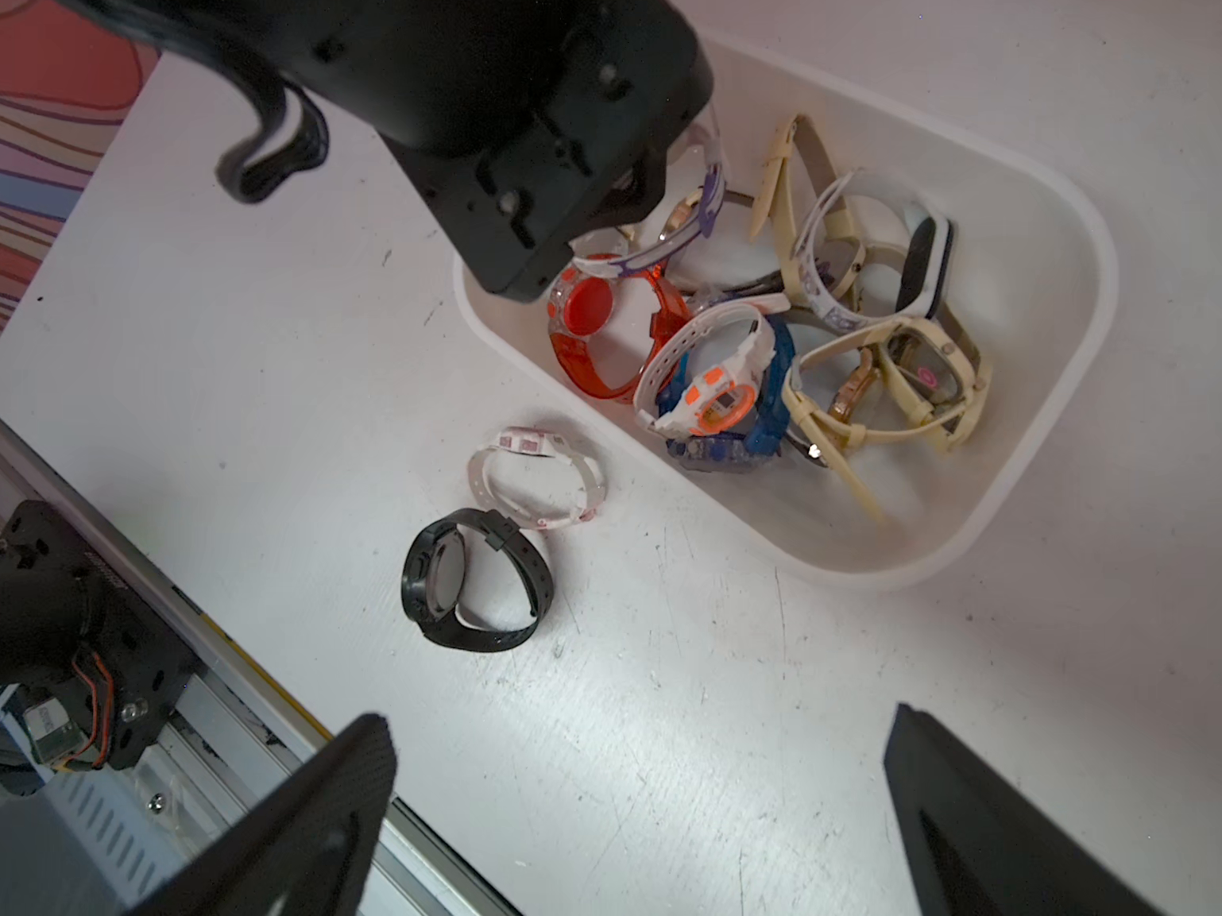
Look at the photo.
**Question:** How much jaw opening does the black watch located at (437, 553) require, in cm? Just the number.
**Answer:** 6

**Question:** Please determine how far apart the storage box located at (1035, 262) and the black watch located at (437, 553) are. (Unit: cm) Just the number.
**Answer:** 28

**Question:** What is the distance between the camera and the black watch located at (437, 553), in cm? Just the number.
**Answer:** 25

